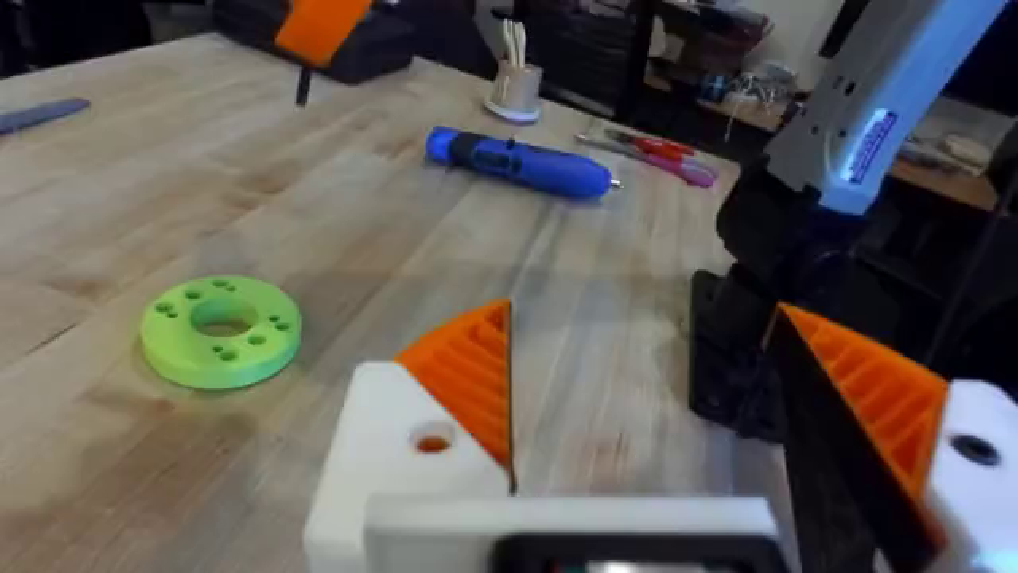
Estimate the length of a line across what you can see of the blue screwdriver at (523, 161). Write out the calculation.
Actual size ≈ 4.3 cm
Endpoints: (518, 184), (527, 145)
Size in the image = √((527 - 518)² + (184 - 145)²) = 40 px
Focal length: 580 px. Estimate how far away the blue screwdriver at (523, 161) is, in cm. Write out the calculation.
Distance from the camera = focal length · actual size / size in the image = 580 · 4.3 / 40 = 62.4 cm
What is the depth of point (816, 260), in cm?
39.1
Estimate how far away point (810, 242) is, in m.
0.390
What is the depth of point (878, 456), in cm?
11.1
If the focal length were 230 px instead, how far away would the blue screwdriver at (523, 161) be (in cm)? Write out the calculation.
Distance from the camera = focal length · actual size / size in the image = 230 · 4.3 / 40 = 24.7 cm
